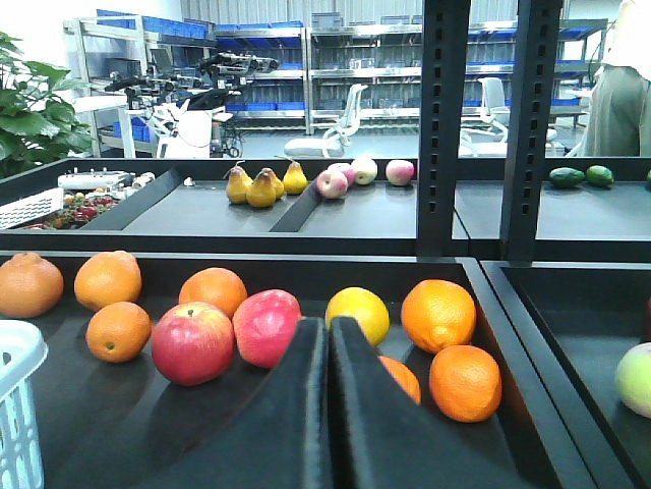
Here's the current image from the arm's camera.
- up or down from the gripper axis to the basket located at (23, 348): down
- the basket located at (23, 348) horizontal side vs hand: left
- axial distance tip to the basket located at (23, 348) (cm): 23.9
